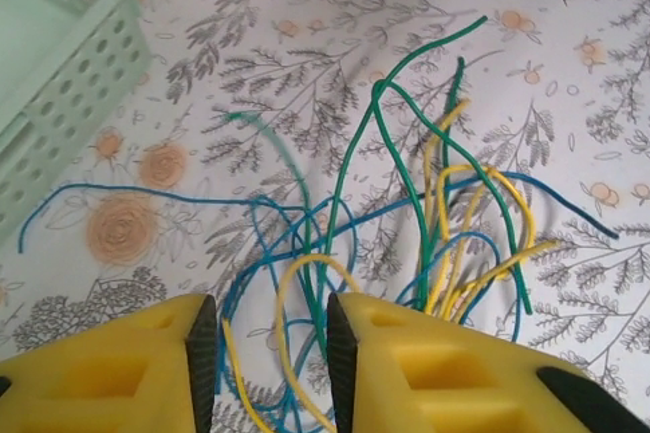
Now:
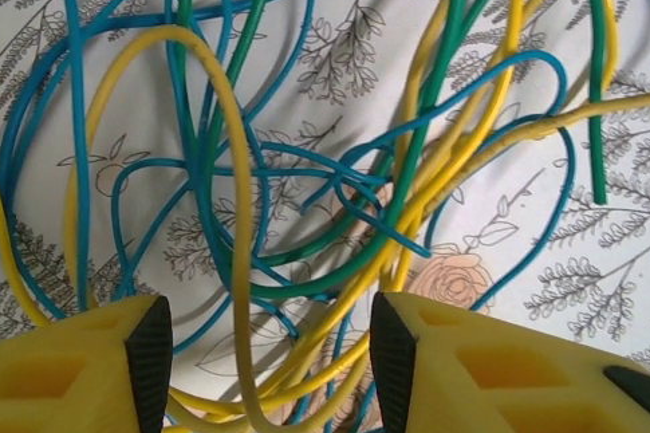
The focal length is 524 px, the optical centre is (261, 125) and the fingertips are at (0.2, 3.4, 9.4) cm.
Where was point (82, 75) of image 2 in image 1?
[254, 288]
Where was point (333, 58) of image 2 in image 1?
[374, 258]
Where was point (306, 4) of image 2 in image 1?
[354, 234]
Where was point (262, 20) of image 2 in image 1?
[332, 246]
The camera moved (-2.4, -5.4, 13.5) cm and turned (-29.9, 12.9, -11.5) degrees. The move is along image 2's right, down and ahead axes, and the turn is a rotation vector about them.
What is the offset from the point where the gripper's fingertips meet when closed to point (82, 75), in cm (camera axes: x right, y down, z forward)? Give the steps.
Same point in image 1: (254, 288)
Lens distortion: small
Without the rotation = (254, 288) rotated by (29.9, -12.9, 11.5) degrees = (128, -8)
Parallax in y = -8 - 75 = -83 px
Pixels from centre = -8 - 125 = -133 px
Depth = (focal length × move down - pixels from centre × move ahead) / parallax = (524 × (-5.4) - (-133) × 13.5) / (-83) = (-2829.6 - (-1795.5)) / (-83) = -1034.1 / (-83) = 12.5 cm
Right of the camera = (x - centre x) × depth / focal length = (82 - 261) × 12.5 / 524 = -4.3 cm
Down from the camera = (y - centre y) × depth / focal length = (75 - 125) × 12.5 / 524 = -1.2 cm
Offset = (right, down, depth) - fingertips = (-4.3, -1.2, 12.5) - (0.2, 3.4, 9.4) = (-4.5, -4.6, 3.1) cm
Between the fingers? no
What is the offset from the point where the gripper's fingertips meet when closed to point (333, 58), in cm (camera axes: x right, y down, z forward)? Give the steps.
Same point in image 1: (374, 258)
Lens distortion: small
Without the rotation = (374, 258) rotated by (29.9, -12.9, 11.5) degrees = (252, -13)
Parallax in x = 252 - 333 = -81 px
Pixels from centre = 252 - 261 = -9 px
Depth = (focal length × move right - pixels from centre × move ahead) / parallax = (524 × (-2.4) - (-9) × 13.5) / (-81) = (-1257.6 - (-121.5)) / (-81) = -1136.1 / (-81) = 14.0 cm
Right of the camera = (x - centre x) × depth / focal length = (333 - 261) × 14.0 / 524 = 1.9 cm
Down from the camera = (y - centre y) × depth / focal length = (58 - 125) × 14.0 / 524 = -1.8 cm
Offset = (right, down, depth) - fingertips = (1.9, -1.8, 14.0) - (0.2, 3.4, 9.4) = (1.7, -5.2, 4.6) cm
Between the fingers? no
